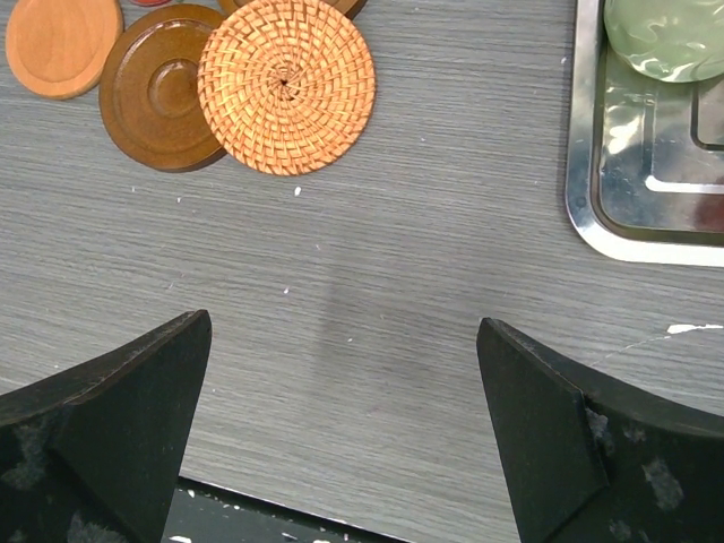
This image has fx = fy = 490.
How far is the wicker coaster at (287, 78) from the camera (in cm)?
29.6
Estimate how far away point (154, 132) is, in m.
0.317
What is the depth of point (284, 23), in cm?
29.2
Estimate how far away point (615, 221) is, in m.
0.268
